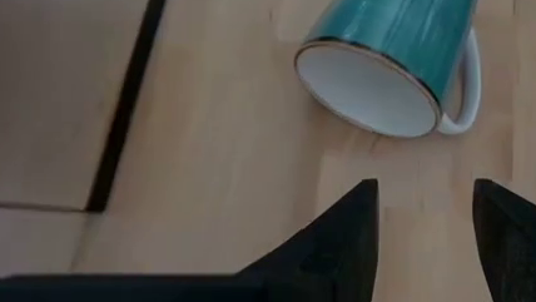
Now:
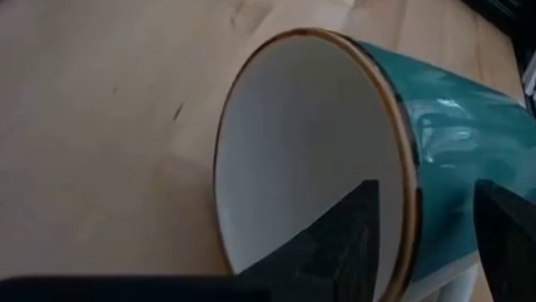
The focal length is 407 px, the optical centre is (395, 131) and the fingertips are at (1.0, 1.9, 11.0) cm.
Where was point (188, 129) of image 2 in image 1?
[282, 20]
